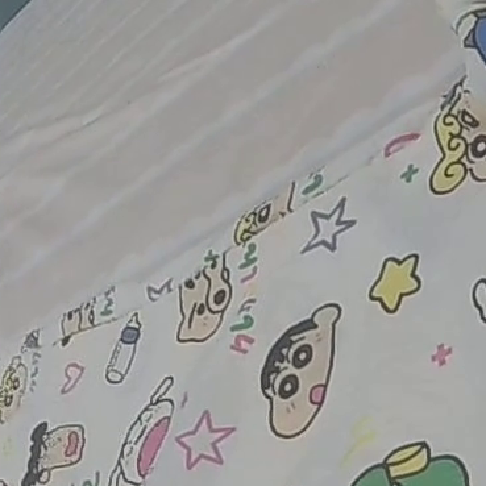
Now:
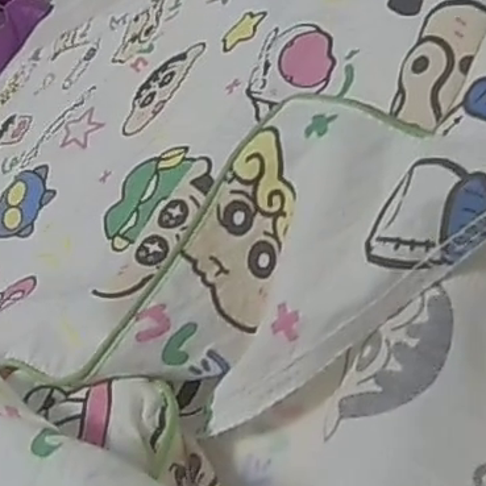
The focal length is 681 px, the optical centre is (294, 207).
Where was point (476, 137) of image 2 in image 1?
out of view
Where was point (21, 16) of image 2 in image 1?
out of view
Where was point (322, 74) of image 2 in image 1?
out of view
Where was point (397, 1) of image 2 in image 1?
out of view
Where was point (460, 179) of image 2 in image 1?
out of view
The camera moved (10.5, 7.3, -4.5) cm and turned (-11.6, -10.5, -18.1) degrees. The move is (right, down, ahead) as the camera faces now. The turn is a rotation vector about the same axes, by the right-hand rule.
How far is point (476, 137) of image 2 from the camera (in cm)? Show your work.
Same point in image 1: out of view, so can't triangulate
Depth: about 13.0 cm
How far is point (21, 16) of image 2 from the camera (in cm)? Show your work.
Same point in image 1: out of view, so can't triangulate
Depth: about 67.0 cm
